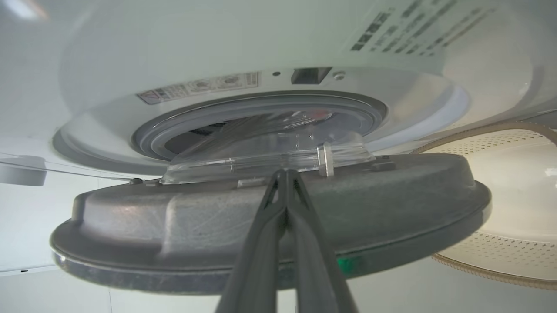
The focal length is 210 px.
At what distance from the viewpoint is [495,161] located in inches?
13.32

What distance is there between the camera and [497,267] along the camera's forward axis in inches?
13.83

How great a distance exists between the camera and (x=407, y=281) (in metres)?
0.589

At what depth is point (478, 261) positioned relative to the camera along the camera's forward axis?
37.7 cm

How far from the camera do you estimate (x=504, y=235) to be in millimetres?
359

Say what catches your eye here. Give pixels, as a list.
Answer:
- grey-gasketed porthole (261, 113)
- door (196, 226)

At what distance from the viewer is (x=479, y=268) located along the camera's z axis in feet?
1.186
